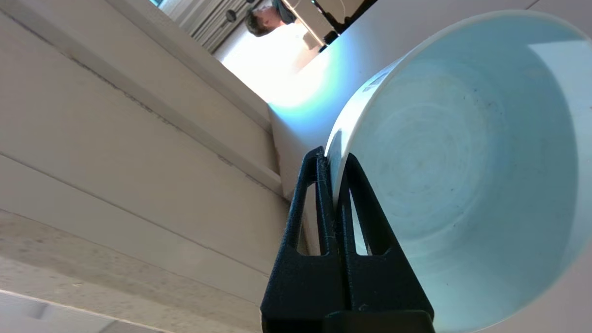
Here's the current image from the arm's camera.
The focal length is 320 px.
depth from camera for the dish at (x=457, y=170)
Tell me briefly. -> Close to 17.9 cm.
depth from camera for the spot at pixel (x=135, y=116)
Tell me briefly. -> Close to 41.2 cm.
depth from camera for the spot at pixel (x=264, y=212)
Tell me briefly. -> Close to 51.6 cm.
depth from camera for the spot at pixel (x=26, y=163)
Tell me briefly. -> Close to 26.9 cm.
depth from camera for the spot at pixel (x=479, y=254)
Tell me briefly. -> Close to 17.6 cm.
depth from camera for the spot at pixel (x=334, y=89)
Tell me briefly. -> Close to 63.6 cm.
Work out which of the spot at pixel (x=506, y=144) and the spot at pixel (x=51, y=227) is closer to the camera. Answer in a sentence. -> It looks like the spot at pixel (x=506, y=144) is nearer.
